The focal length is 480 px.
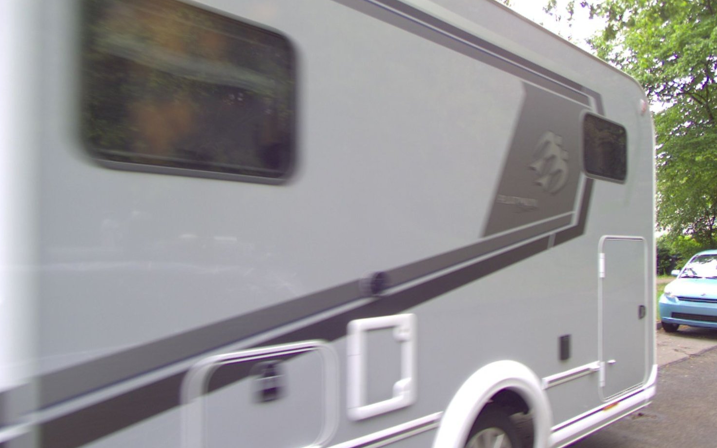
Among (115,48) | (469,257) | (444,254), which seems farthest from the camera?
(469,257)

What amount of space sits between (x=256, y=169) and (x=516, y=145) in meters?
1.64

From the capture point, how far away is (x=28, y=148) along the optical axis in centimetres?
126

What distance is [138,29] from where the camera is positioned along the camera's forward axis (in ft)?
4.59

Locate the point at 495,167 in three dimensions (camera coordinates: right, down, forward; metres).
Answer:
(0.73, -0.29, 2.55)

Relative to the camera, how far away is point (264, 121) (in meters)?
1.78

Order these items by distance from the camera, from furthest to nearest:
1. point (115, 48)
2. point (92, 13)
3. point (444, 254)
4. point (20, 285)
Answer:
point (444, 254)
point (115, 48)
point (92, 13)
point (20, 285)

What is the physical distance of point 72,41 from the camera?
1357 millimetres

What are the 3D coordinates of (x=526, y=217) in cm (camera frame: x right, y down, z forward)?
(94, -3, 269)

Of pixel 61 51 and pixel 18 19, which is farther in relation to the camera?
pixel 61 51

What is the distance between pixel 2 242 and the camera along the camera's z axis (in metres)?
1.25

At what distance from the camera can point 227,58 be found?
169cm

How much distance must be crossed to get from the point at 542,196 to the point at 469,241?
29.8 inches

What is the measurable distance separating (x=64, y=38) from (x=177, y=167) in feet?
1.34

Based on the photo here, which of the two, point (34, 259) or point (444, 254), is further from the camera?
point (444, 254)

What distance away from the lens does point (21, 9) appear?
4.25 ft

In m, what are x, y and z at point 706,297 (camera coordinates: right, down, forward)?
(6.00, 1.22, 8.13)

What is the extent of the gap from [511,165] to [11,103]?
218 centimetres

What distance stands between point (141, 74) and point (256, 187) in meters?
0.51

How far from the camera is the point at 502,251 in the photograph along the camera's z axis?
2.58m

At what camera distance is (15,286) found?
1215mm

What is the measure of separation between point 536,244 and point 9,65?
2471mm
